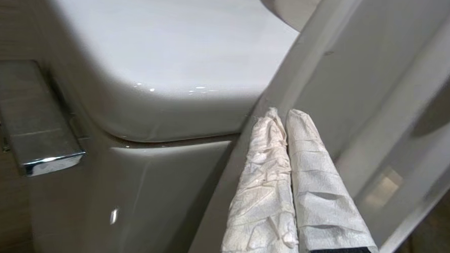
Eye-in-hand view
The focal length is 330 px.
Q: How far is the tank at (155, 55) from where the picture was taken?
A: 15.3 centimeters
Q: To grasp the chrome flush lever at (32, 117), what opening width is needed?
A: 2.9 centimeters
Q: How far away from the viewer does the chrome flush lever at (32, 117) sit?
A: 15.3 centimeters
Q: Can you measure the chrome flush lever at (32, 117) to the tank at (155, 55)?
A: 6.5 centimeters
